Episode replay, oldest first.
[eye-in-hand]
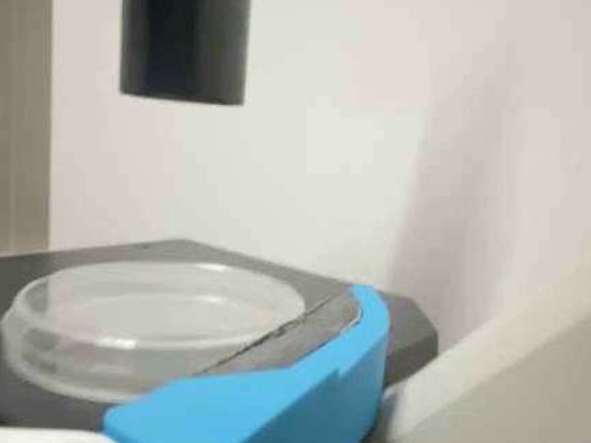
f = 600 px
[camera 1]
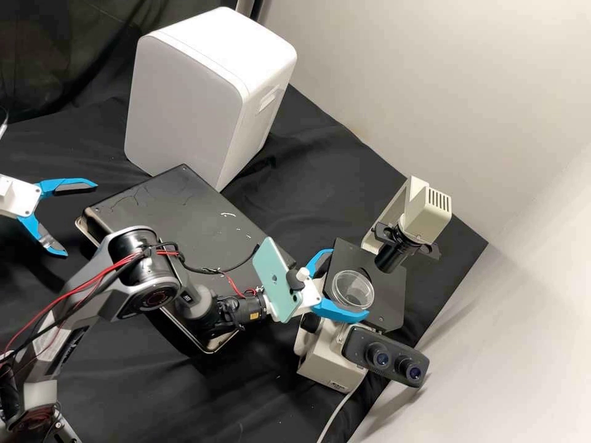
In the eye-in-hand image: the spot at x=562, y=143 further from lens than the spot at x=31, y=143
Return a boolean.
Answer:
True
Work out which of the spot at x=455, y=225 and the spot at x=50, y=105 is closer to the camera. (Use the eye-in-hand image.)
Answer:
The spot at x=50, y=105.
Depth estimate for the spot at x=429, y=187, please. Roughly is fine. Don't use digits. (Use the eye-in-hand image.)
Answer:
Forty-one centimetres.
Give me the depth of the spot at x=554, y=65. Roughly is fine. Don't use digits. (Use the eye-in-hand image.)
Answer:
Thirty-seven centimetres.
